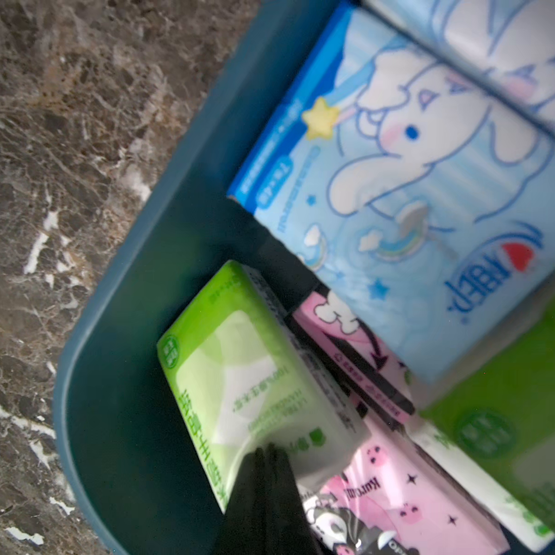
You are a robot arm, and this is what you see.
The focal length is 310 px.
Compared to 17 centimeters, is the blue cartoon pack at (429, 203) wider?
Nope
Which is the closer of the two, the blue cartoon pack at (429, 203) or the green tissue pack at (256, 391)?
blue cartoon pack
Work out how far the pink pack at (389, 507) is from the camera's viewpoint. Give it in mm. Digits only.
103
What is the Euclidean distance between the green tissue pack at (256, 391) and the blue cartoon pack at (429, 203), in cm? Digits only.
6.8
